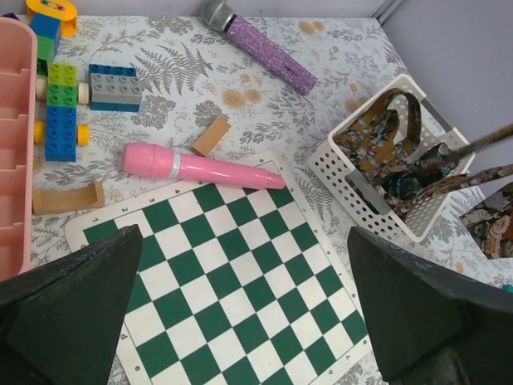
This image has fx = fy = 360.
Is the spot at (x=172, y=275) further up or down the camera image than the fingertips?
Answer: The spot at (x=172, y=275) is further down in the camera image.
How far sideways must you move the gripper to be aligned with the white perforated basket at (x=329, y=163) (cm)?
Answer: My estimate is 13.0 cm to the right.
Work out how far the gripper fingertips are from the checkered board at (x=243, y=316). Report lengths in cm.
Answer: Something like 33.9 cm.
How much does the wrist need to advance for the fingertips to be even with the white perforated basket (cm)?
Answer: 30.8 cm from the fingertips.
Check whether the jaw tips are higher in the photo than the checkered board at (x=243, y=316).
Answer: Yes.
